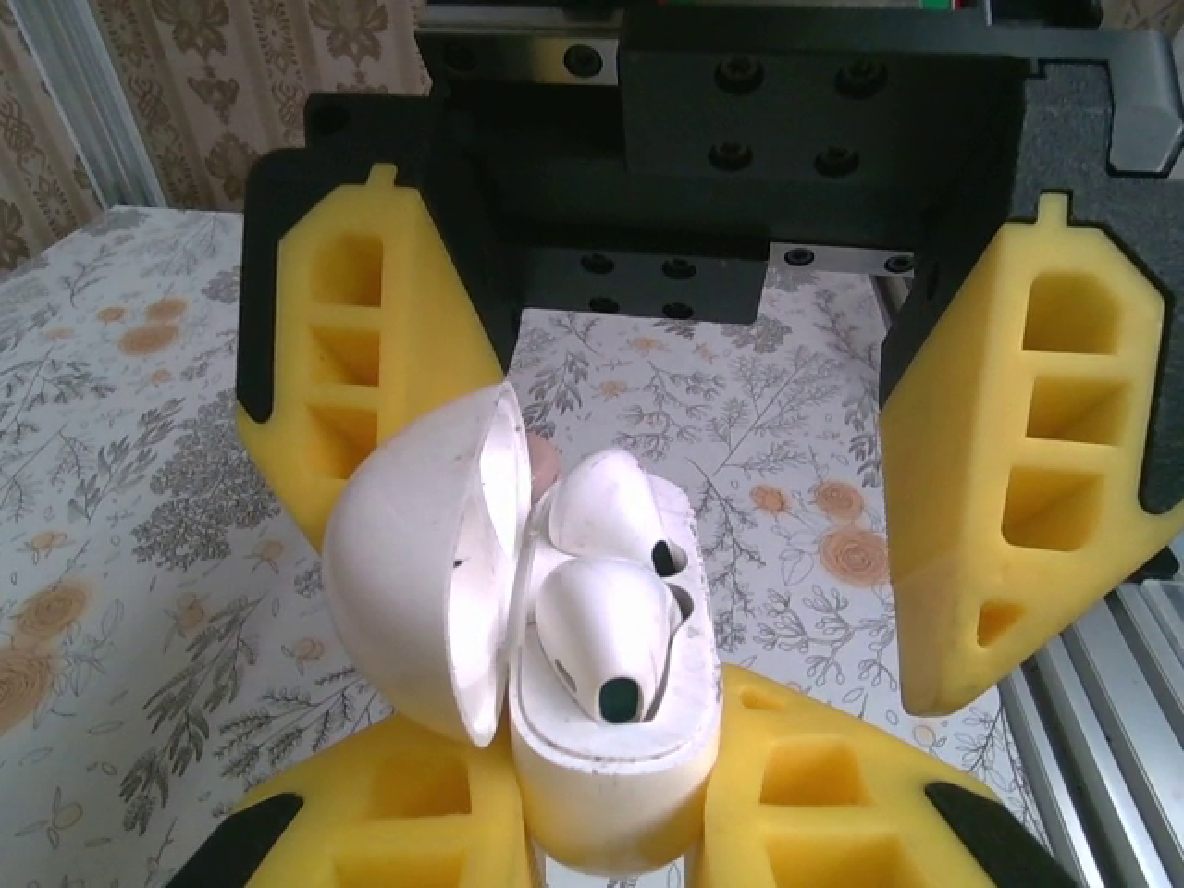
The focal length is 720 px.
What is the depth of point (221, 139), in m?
0.689
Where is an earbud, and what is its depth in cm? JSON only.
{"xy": [605, 615], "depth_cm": 6.4}
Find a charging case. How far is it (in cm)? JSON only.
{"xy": [437, 555], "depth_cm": 6.0}
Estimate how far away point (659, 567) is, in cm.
8.2
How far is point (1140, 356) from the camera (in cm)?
8.5
